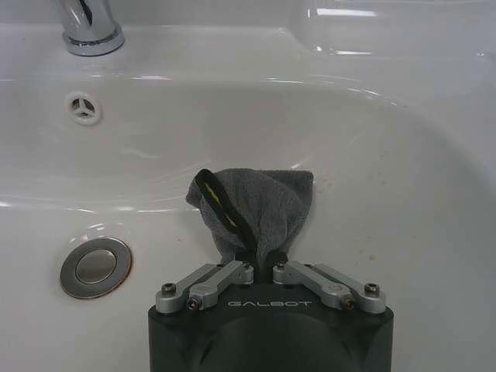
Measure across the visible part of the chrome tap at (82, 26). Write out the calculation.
Physical span ≈ 4.2 cm
Edge pixels: (64, 30), (114, 20)
Span in the image = √((114 − 64)² + (30 − 20)²) = 51 px
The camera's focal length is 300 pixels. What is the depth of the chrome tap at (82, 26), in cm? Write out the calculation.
Depth = focal length × physical span ÷ span in the image = 300 × 4.2 ÷ 51 = 24.7 cm
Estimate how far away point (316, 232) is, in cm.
23.9
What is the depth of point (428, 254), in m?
0.183
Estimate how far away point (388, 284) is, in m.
0.194
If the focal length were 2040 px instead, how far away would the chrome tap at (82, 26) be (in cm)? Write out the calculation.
Depth = focal length × physical span ÷ span in the image = 2040 × 4.2 ÷ 51 = 168.0 cm
